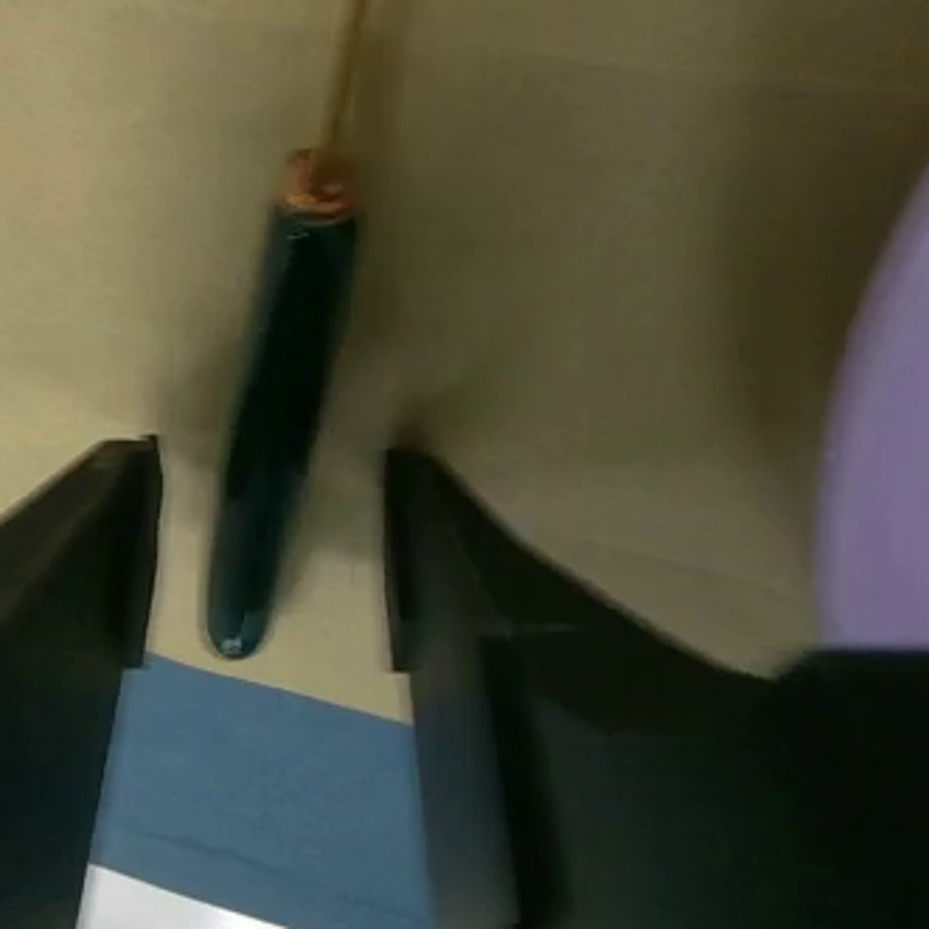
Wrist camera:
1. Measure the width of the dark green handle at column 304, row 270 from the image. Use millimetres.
About 10 mm.
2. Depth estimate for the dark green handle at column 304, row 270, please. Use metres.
Roughly 0.127 m.
